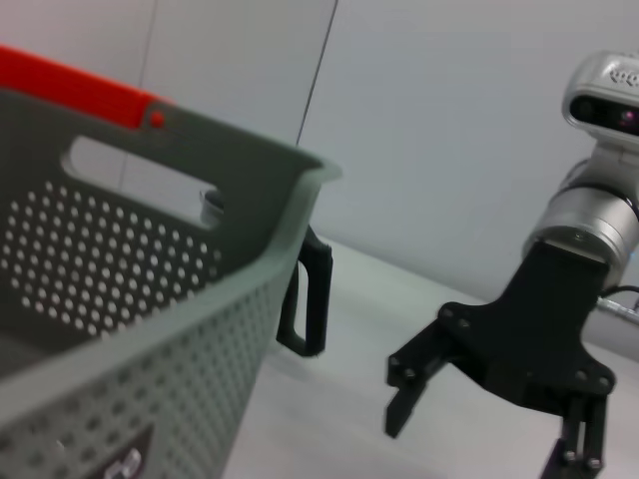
Find the real distance, not the image one, between point (x=377, y=39) and point (x=182, y=396). Use millimeters. 727 millimeters
point (x=336, y=462) vs point (x=431, y=92), which is further away Point (x=431, y=92)
Could you tell me how far apart point (x=431, y=92) and point (x=492, y=280) really are? Use millimeters. 278 millimeters
What depth would a depth sensor at the camera report for point (x=182, y=396)? Use millimeters. 213 millimeters
